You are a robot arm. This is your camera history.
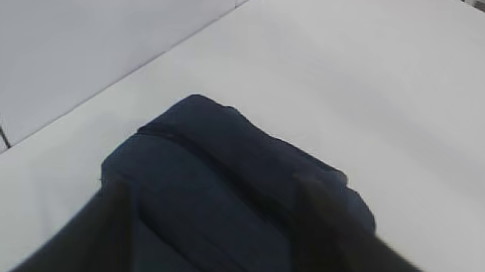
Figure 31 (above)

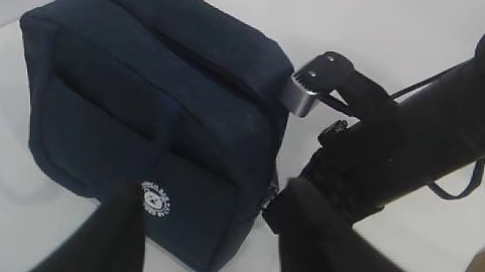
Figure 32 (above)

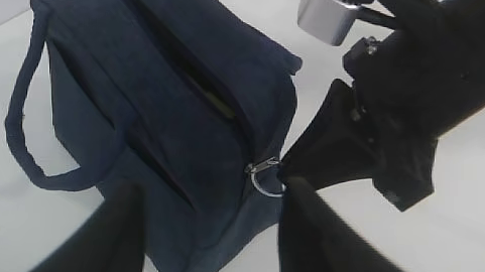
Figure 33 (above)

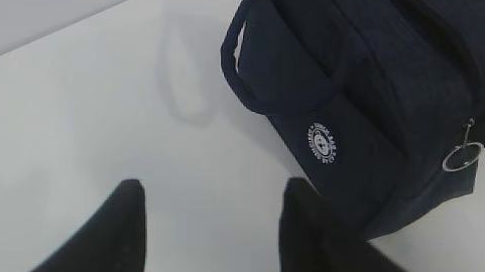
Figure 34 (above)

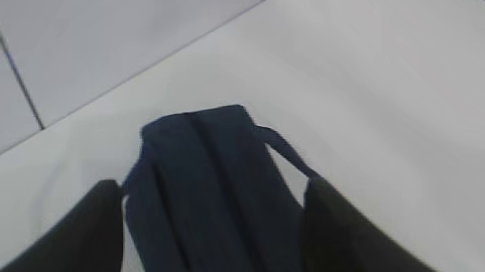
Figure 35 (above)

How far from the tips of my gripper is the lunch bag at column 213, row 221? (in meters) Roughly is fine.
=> 0.27
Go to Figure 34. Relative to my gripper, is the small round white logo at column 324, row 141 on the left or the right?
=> right
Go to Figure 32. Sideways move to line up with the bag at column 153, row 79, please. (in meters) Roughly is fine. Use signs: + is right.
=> -0.04
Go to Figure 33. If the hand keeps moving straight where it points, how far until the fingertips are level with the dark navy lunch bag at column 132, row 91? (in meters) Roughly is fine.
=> 0.18
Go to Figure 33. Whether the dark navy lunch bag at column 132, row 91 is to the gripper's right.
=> No.
